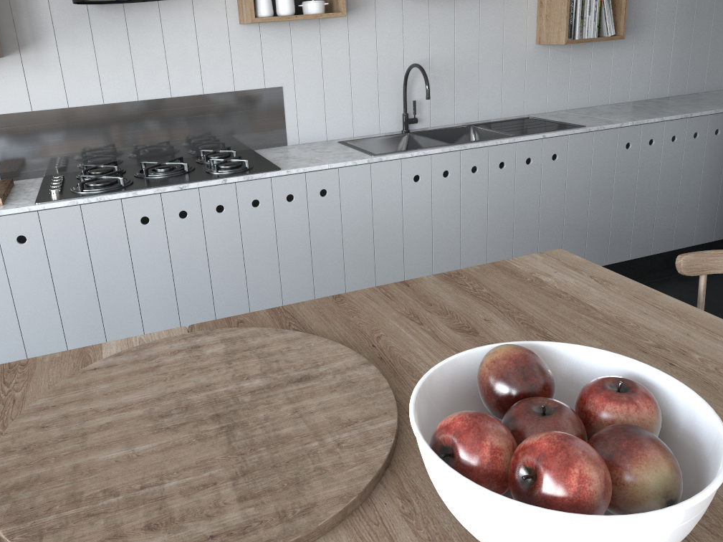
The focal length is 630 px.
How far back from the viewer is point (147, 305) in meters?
2.62

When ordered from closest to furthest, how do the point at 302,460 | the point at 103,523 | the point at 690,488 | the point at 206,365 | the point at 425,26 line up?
the point at 690,488 < the point at 103,523 < the point at 302,460 < the point at 206,365 < the point at 425,26

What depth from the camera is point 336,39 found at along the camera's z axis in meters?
3.13

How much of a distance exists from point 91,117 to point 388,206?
142 centimetres

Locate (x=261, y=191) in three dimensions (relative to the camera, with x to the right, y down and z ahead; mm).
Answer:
(-425, -338, 2646)

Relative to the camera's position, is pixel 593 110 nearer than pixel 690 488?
No

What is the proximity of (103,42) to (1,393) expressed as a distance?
2.12 metres

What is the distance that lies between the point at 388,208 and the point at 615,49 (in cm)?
195

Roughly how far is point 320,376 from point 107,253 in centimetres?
173

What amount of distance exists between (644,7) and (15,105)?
3490 millimetres

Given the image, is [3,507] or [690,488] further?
[3,507]

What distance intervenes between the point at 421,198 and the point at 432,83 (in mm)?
821

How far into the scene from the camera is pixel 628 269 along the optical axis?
363 cm

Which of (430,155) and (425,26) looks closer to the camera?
(430,155)

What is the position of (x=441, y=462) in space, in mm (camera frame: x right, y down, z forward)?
(76, 183, 622)

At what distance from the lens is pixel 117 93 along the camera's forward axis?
9.24ft

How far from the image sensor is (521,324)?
1244mm

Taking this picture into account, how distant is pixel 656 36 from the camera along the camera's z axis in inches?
153

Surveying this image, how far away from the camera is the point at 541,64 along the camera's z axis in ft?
11.9

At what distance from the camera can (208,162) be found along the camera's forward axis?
112 inches

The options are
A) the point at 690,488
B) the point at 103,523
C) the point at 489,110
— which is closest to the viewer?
the point at 690,488

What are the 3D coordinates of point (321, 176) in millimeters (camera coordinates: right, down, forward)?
(-176, -410, 2732)

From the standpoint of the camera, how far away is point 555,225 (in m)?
3.32
